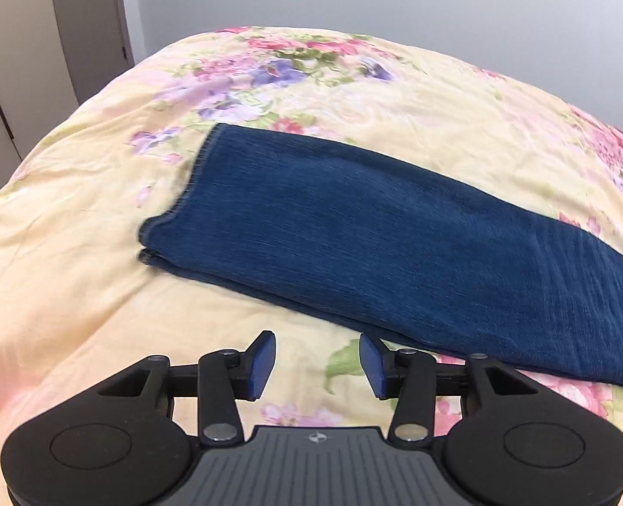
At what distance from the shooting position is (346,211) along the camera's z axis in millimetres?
283

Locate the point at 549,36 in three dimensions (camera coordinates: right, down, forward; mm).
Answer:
(1271, -1183, 1077)

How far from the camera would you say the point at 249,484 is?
0.045 m

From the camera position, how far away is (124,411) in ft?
0.196

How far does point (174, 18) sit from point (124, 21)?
1.404ft

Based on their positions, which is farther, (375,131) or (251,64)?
(251,64)

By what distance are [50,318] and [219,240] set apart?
161 millimetres

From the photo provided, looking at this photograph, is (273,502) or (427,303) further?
(427,303)

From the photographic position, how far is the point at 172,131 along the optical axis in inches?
14.43

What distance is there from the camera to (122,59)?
1.906 metres

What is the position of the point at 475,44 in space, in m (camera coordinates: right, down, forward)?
(0.888, -1.149, 1.331)

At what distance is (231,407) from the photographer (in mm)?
69

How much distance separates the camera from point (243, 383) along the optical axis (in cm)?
8.9

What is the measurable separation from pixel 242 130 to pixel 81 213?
189 millimetres

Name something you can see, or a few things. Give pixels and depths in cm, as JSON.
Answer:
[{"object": "bed cover", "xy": [77, 275], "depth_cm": 22.3}]

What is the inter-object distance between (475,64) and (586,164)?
4.656 feet

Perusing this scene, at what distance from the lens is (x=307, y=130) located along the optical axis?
36.3 cm

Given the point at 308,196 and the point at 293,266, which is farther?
the point at 308,196
